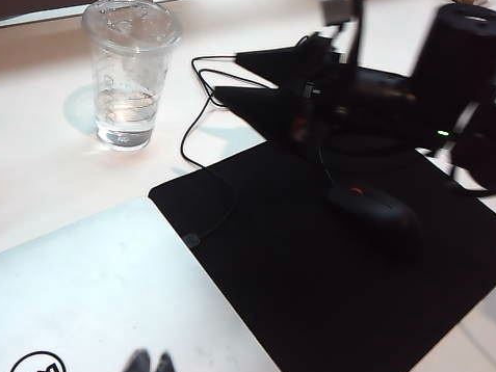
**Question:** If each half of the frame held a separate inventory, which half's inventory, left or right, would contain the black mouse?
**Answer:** right

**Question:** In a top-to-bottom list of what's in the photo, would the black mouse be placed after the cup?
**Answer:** yes

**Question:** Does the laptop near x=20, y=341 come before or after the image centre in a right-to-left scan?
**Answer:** after

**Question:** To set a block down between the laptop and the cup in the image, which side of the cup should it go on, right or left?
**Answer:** left

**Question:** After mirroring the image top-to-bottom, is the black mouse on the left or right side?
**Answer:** right

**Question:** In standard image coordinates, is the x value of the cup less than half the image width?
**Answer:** yes

